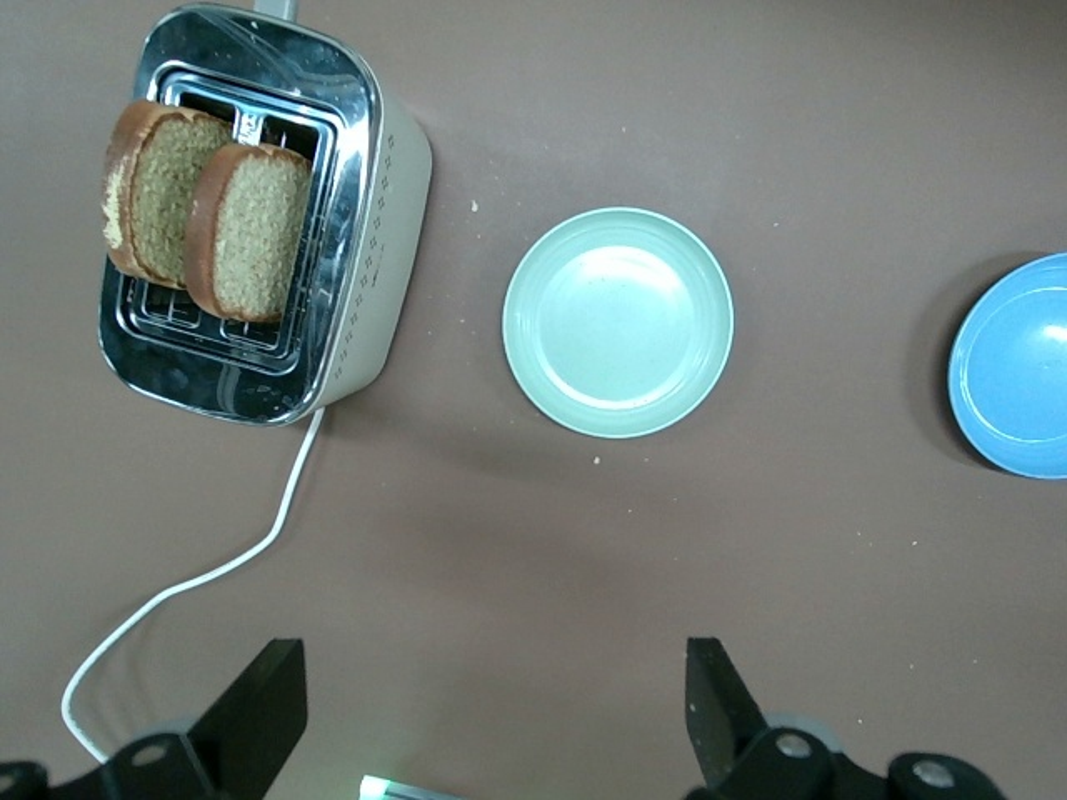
If the robot kept only the left half of the image, would the blue plate near column 1009, row 350 still be visible?
Options: yes | no
no

Cropping away the half of the image without the blue plate near column 1009, row 350, which half would be kept, right or left?
Options: left | right
right

Which side should I shove the toaster from, left or right, so it slides out of the frame across the closer side edge?
Options: left | right
right

